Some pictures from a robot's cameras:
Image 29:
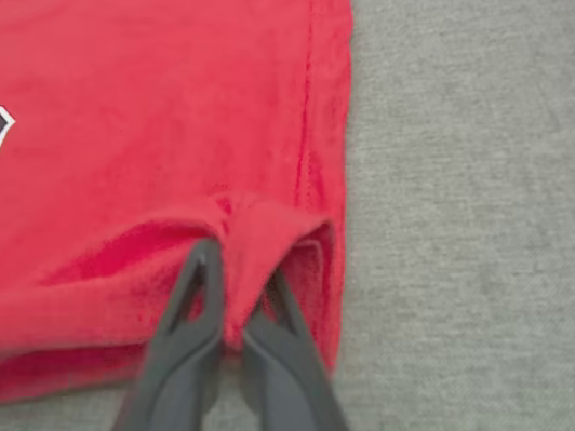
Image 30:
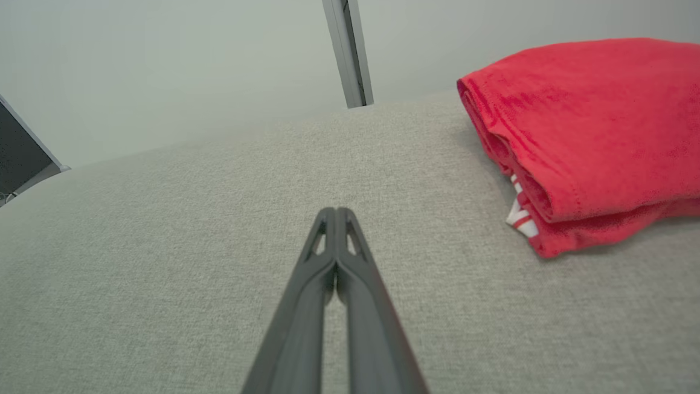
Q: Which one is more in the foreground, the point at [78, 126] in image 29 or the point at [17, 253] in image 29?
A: point at [17, 253] in image 29
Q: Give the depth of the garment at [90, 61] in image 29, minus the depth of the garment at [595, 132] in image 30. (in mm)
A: 63
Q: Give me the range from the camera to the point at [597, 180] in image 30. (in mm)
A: 146
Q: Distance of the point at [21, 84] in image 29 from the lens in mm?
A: 228
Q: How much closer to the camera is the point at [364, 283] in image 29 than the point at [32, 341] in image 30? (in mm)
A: 47
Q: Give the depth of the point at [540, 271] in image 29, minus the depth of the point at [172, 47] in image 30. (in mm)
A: -516
